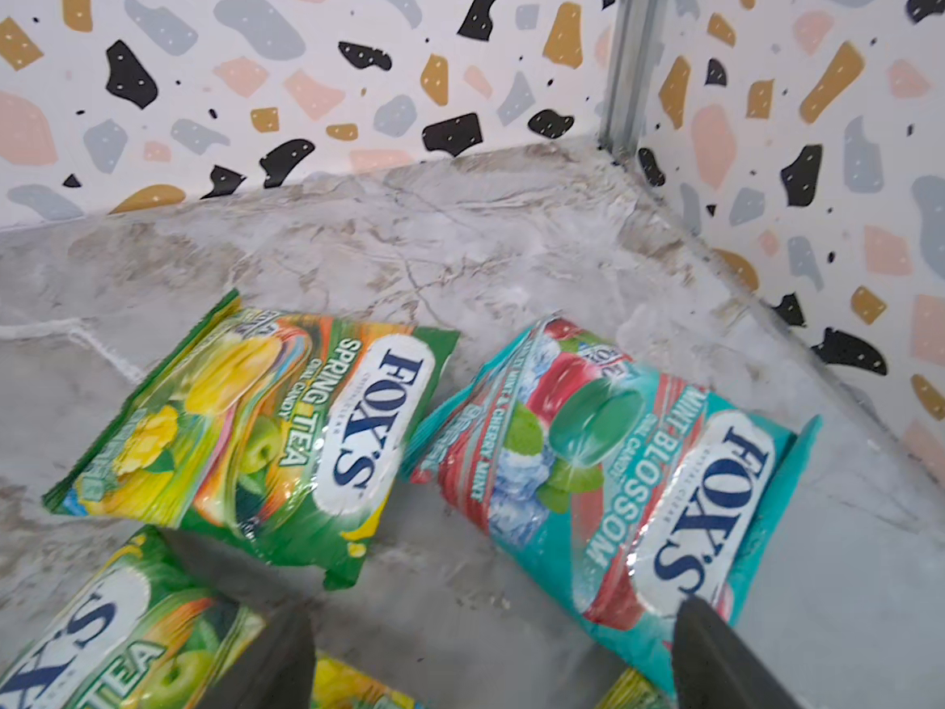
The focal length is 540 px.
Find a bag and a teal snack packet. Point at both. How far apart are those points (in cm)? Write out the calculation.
Bag: at (249, 448), depth ~ 23.8 cm
Teal snack packet: at (626, 481), depth ~ 22.5 cm
Gap in the image plane ~ 16.3 cm
Depth gap = 23.8 - 22.5 = 1.3 cm
Total distance = sqrt(gap in the image plane**2 + depth gap**2) = sqrt(16.3**2 + 1.3**2) = 16.4 cm
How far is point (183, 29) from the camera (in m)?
0.389
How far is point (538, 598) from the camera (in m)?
0.229
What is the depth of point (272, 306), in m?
0.348
